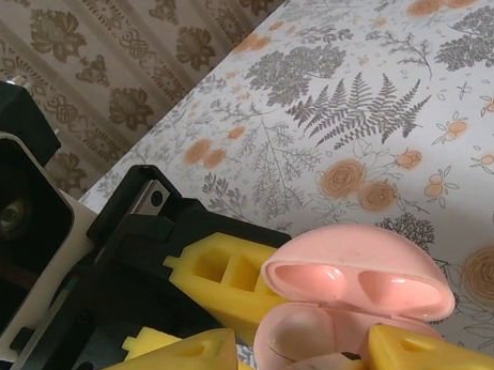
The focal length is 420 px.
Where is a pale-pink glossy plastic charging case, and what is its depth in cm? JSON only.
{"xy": [359, 273], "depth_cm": 9.9}
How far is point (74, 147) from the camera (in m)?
0.621
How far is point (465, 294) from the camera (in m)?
0.243
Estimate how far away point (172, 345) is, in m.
0.081
